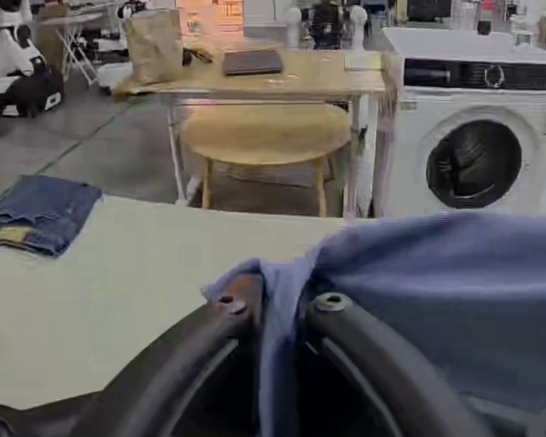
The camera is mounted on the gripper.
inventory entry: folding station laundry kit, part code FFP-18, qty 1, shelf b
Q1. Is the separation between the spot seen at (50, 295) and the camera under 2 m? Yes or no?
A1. Yes.

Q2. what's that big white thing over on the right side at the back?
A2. it's a white front-loading washer or dryer with a round dark door.

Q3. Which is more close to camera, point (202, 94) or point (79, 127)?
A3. point (202, 94)

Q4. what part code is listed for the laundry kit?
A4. the part code listed is FFP-18.

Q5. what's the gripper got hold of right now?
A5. it's pinching a piece of blue fabric between its two dark fingers.

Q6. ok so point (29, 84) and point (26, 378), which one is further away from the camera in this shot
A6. point (29, 84)

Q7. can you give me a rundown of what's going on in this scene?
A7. a gripper is handling some fabric over a pale work surface, with folded denim lying off to one side. behind that there's a wooden table with a few things on it, a rounded wooden piece of furniture and a white front-loading machine. the room looks like a cluttered workshop or lab with a grey floor.

